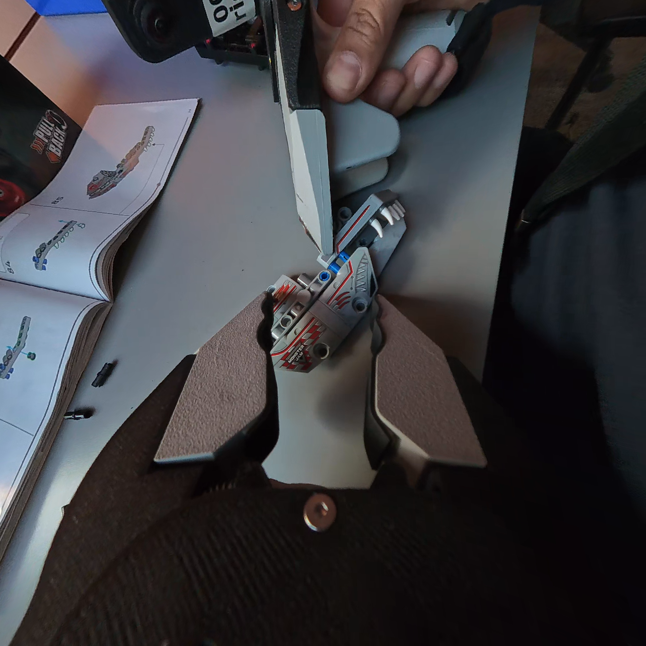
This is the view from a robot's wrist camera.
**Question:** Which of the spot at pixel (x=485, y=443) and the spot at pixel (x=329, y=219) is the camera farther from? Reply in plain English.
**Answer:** The spot at pixel (x=329, y=219), it's more distant.

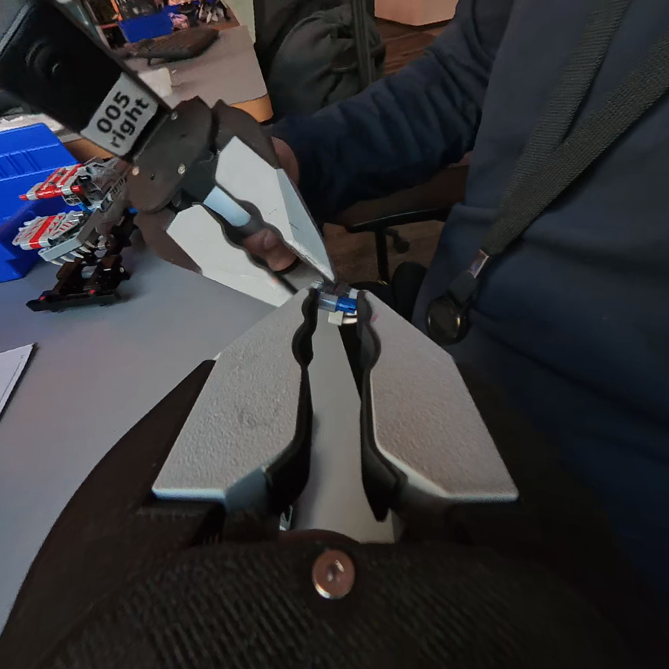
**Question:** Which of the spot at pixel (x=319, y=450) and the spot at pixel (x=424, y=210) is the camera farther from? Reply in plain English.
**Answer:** The spot at pixel (x=424, y=210), it's more distant.

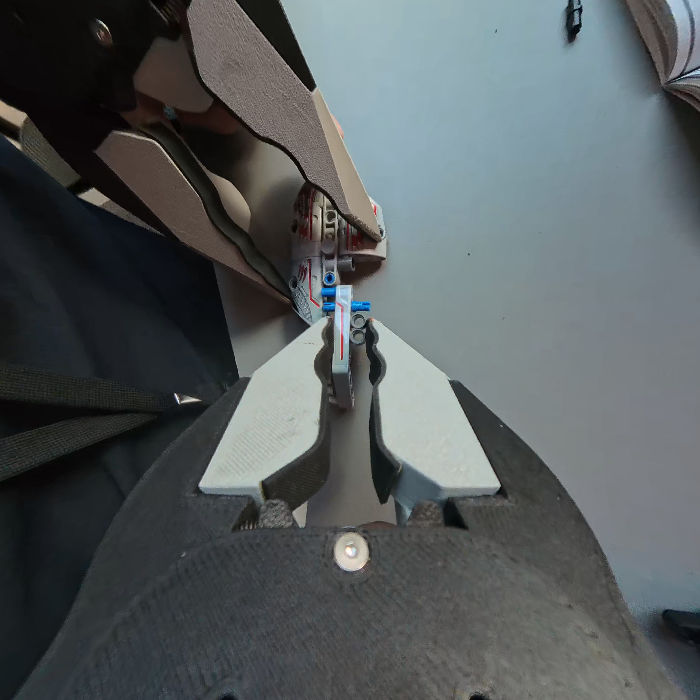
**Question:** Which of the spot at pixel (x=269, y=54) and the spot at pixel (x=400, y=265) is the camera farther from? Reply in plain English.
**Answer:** The spot at pixel (x=400, y=265), it's more distant.

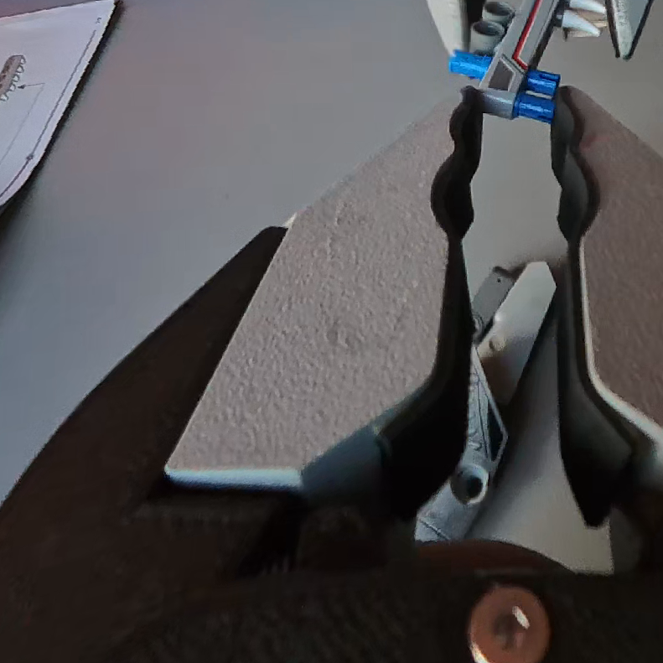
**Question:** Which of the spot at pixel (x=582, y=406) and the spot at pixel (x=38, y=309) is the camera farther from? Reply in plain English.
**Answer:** The spot at pixel (x=38, y=309), it's more distant.

